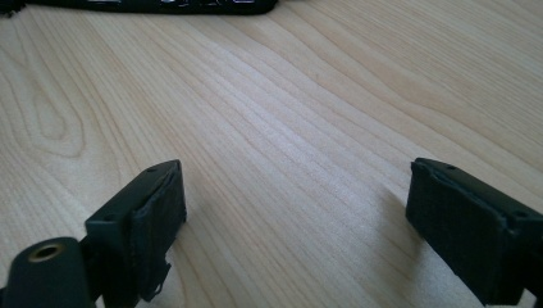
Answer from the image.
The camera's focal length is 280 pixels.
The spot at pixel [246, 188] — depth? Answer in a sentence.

The camera sees the spot at pixel [246, 188] at a depth of 107 mm.

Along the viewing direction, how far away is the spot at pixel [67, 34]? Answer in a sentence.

Looking through the camera, the spot at pixel [67, 34] is about 148 mm away.

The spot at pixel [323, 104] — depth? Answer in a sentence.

The distance from the camera to the spot at pixel [323, 104] is 127 mm.

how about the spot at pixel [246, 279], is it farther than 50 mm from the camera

Yes

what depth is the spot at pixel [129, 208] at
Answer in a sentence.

In camera coordinates, the spot at pixel [129, 208] has a depth of 59 mm.

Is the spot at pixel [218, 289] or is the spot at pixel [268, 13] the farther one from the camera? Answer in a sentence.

Seen from the camera, of the spot at pixel [218, 289] and the spot at pixel [268, 13] the further one is the spot at pixel [268, 13].

